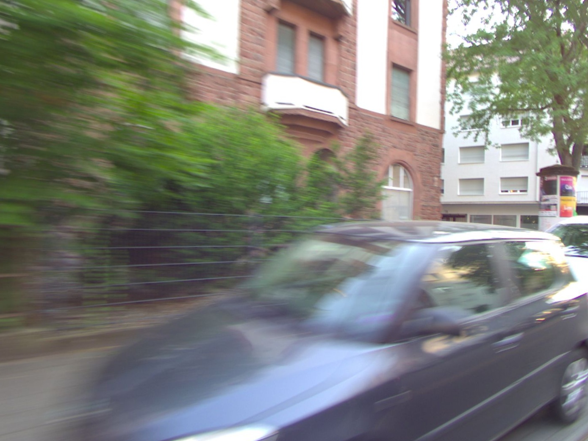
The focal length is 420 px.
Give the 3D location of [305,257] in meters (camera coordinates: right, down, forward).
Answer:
(0.09, 0.25, 2.88)

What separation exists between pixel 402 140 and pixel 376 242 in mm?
14844

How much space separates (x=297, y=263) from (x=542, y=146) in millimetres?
36236

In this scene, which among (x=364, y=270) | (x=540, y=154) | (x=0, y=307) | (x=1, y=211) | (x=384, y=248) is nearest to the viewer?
(x=384, y=248)

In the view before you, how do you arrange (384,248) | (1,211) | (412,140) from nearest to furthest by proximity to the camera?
(384,248) → (1,211) → (412,140)

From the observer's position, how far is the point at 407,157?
54.4ft

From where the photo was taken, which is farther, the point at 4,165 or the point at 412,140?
the point at 412,140

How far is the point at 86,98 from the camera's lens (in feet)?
12.4

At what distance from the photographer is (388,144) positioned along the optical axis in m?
15.9

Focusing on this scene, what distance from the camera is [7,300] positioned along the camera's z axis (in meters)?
4.51

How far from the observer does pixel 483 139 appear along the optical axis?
35.2 m

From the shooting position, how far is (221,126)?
24.2 ft

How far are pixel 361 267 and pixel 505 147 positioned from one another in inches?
1419

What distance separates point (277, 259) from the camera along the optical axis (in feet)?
9.96

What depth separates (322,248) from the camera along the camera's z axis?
9.23 ft

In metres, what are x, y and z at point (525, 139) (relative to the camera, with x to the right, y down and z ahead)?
(19.18, -6.45, 33.30)

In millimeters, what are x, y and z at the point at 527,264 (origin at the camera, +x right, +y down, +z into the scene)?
(1761, 323, 3013)

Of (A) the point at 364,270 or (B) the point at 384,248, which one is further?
(A) the point at 364,270

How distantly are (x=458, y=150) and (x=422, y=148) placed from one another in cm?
2168

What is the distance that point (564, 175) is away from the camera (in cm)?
1684

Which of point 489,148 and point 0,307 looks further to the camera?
point 489,148

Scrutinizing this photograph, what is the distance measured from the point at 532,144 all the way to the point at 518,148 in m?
1.18

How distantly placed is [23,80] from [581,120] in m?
21.2
